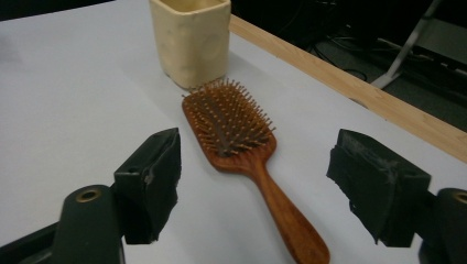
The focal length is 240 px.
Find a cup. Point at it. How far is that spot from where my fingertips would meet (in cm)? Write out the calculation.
Where the fingertips would meet: pixel (251, 150), depth ~ 11.2 cm
Cup: pixel (189, 41), depth ~ 28.7 cm
Ahead = object depth - fingertip depth = 28.7 - 11.2 = 17.5 cm
Right of the fingertips ~ -6.0 cm
Down from the fingertips ~ -11.8 cm
Total distance = sqrt(ahead**2 + right**2 + down**2) = sqrt(17.5**2 + (-6.0)**2 + (-11.8)**2) = 21.9 cm
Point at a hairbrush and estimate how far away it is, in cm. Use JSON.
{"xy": [242, 149], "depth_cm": 25.4}
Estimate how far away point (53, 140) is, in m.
0.271
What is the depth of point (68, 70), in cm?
36.0
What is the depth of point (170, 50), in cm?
30.7
